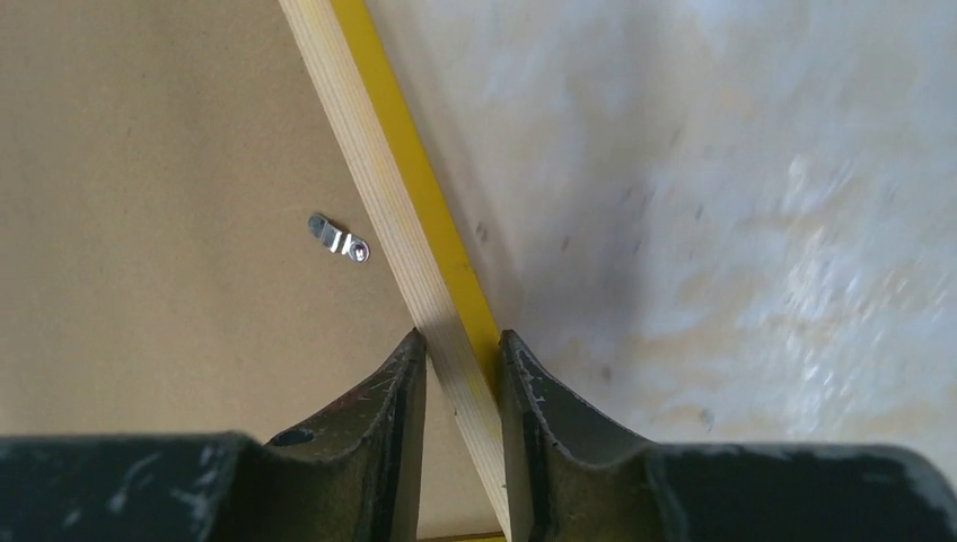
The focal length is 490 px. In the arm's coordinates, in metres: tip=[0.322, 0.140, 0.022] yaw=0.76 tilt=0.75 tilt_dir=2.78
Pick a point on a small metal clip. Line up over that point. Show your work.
Small metal clip: at (336, 239)
Spot straight below the gripper: (465, 341)
Gap right in the image ≈ -0.050 m
Gap up in the image ≈ 0.028 m
Image right, in the arm's axes = (cos(yaw), sin(yaw)) = (cos(0.76), sin(0.76)) = (0.725, 0.689)
Image up, in the arm's axes = (-sin(yaw), cos(yaw)) = (-0.689, 0.725)
Move = gap right · image right + gap up · image up = -0.050 · (0.725, 0.689) + 0.028 · (-0.689, 0.725) = (-0.056, -0.014) m
Goal = tip + move = (0.322, 0.140) + (-0.056, -0.014) = (0.266, 0.126) m
Length of the move = √((-0.056)² + (-0.014)²) = 0.058 m
Lined up before moving (within 0.02 m)? 0.058 ≥ 0.02, so no
